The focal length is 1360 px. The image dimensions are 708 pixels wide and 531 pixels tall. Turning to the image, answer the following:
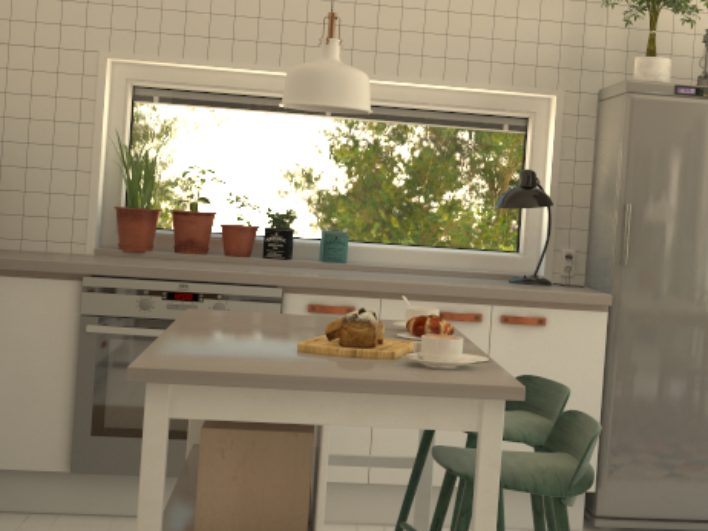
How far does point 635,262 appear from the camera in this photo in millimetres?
5165

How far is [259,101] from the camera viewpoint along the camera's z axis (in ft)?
18.9

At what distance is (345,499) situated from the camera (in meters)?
5.18

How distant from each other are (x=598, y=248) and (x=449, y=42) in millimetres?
1058

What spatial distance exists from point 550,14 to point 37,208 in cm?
223

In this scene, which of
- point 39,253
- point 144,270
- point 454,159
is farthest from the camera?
point 454,159

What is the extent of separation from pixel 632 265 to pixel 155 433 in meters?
2.81

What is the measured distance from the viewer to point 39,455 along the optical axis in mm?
5075

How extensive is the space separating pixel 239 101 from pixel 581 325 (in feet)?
5.72

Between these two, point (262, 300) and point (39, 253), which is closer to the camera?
point (262, 300)

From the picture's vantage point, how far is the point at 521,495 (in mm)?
5206

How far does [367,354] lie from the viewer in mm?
3110

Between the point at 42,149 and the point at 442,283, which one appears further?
the point at 42,149

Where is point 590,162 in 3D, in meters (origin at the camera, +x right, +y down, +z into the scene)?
(1.00, -0.43, 5.66)

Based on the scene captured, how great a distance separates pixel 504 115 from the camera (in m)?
5.80

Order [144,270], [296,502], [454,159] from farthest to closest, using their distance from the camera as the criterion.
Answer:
[454,159]
[144,270]
[296,502]

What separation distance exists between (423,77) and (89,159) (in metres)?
1.38

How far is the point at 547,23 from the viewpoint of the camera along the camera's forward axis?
562cm

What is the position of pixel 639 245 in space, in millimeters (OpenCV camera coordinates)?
(1100, -76, 5160)

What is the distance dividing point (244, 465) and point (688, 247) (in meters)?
2.75

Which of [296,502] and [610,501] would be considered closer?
[296,502]

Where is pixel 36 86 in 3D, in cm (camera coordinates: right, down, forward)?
(-125, -71, 556)

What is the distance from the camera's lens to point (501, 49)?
562cm
